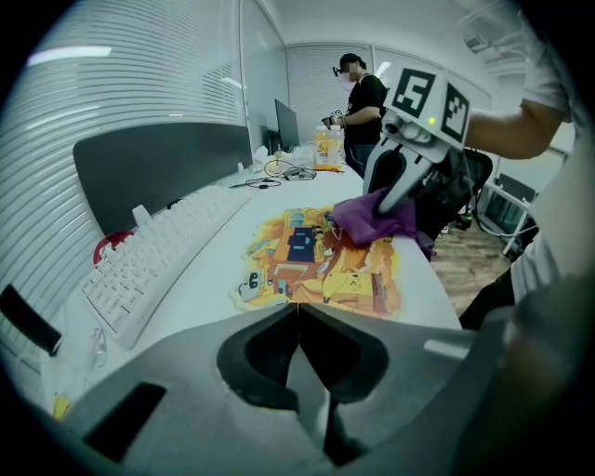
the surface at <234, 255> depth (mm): 170
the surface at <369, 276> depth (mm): 134
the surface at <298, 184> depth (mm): 422
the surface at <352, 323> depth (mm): 68
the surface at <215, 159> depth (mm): 485
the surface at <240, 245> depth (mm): 185
